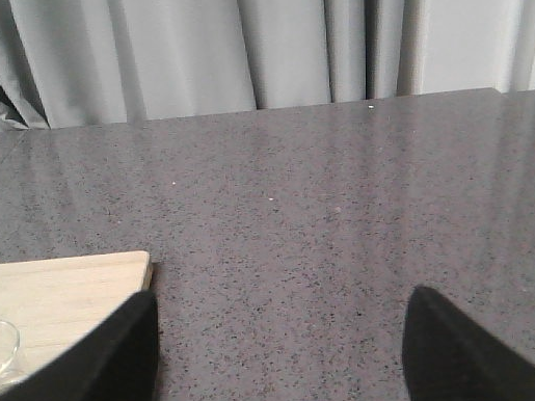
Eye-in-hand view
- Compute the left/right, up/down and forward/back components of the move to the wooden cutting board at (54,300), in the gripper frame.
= Left by 176mm, down by 149mm, forward by 240mm
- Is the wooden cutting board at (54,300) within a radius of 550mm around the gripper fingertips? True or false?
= True
